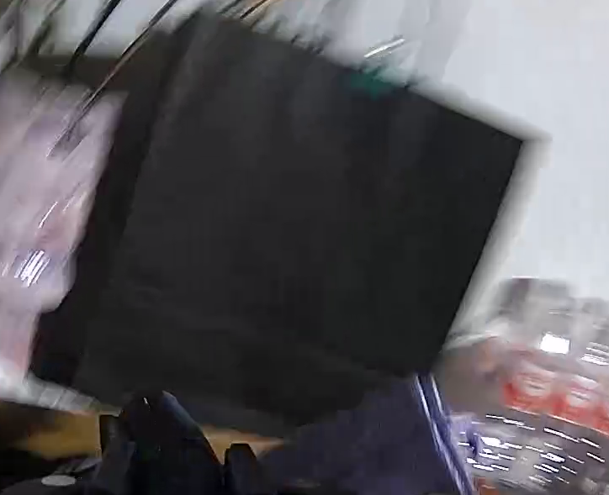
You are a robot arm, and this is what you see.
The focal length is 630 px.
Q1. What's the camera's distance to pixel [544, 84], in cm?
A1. 52.9 centimeters.

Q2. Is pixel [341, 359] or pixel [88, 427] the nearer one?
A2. Pixel [88, 427].

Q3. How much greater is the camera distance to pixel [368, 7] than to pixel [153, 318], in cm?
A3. 7.1 centimeters.

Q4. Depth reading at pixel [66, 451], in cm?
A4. 31.8 centimeters.

